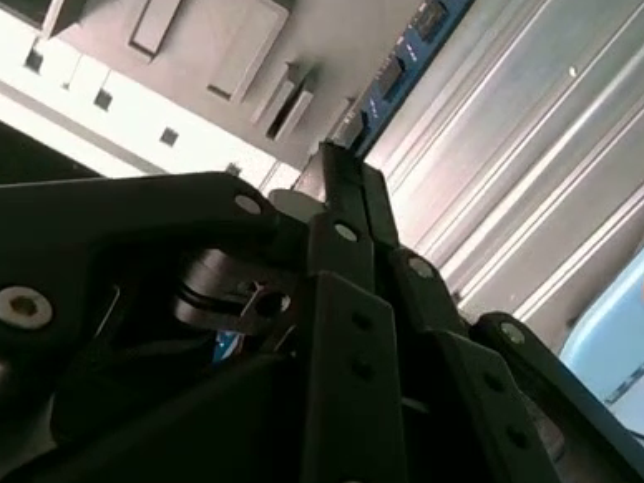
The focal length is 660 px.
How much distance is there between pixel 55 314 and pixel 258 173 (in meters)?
0.30

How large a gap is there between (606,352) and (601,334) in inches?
0.59

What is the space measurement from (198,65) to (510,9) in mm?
156

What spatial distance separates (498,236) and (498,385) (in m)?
0.30

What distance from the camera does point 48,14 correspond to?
0.28 metres

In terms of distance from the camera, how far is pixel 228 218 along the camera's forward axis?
0.356 feet

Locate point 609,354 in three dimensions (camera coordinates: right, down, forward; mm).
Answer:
(162, 64, 376)

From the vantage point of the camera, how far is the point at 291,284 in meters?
0.12

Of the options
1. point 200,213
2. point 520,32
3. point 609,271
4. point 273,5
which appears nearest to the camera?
point 200,213

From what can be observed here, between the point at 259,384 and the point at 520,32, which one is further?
the point at 520,32

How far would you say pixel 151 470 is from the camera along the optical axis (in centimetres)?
6.6

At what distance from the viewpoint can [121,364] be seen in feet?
0.31

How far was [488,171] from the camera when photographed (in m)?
0.36

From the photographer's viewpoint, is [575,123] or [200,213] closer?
[200,213]

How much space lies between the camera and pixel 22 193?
0.09 m

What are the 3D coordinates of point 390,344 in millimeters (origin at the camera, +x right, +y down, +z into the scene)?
(10, 15, 96)

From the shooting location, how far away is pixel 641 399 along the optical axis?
40.0 centimetres

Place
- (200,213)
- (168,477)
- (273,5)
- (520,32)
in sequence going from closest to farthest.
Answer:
(168,477), (200,213), (273,5), (520,32)

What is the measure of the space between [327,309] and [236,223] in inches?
0.94

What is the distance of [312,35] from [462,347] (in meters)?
0.25

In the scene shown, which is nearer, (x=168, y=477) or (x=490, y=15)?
(x=168, y=477)

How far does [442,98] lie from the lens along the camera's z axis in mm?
343

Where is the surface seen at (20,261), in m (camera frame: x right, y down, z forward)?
(-0.036, 0.002, 0.078)
